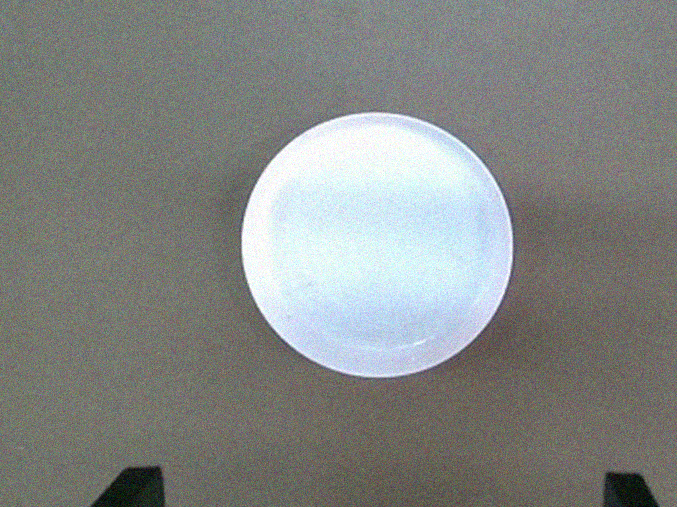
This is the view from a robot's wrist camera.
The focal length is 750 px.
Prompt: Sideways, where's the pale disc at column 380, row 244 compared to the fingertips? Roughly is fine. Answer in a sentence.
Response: To be in line with the pale disc at column 380, row 244, the fingertips should slide 1 in to the left.

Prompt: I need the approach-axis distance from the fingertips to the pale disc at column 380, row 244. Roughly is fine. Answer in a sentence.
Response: The axial distance from the jaws to the pale disc at column 380, row 244 is 14 in.

